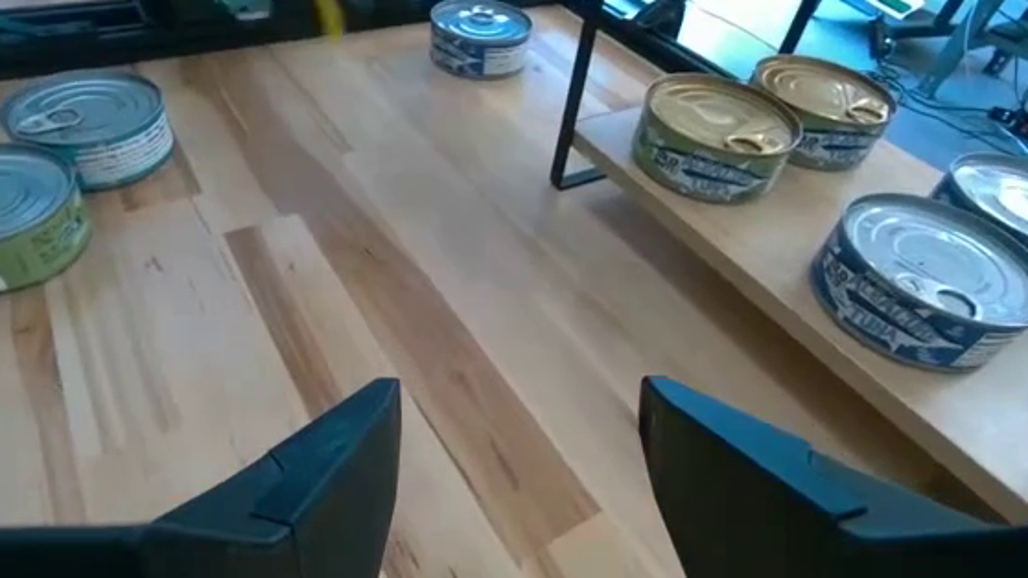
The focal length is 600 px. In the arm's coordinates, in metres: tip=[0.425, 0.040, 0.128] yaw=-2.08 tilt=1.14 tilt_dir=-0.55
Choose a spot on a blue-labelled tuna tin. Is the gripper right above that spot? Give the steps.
Blue-labelled tuna tin: at (929, 286)
Going straight down, the gripper lands: below the image
Error right in the image: about 0.182 m
Error up in the image: about 0.112 m
Image right, in the arm's axes = (cos(yaw), sin(yaw)) = (cos(-2.08), sin(-2.08)) = (-0.487, -0.873)
Image up, in the arm's axes = (-sin(yaw), cos(yaw)) = (0.873, -0.487)
Move = error right * image right + error up * image up = 0.182 * (-0.487, -0.873) + 0.112 * (0.873, -0.487) = (0.009, -0.213) m
New position = tip + move = (0.425, 0.040) + (0.009, -0.213) = (0.434, -0.173) m
Distance to move = sqrt(0.009^2 + (-0.213)^2) = 0.213 m
Lined up (within 0.02 m)? 0.213 >= 0.02, so no
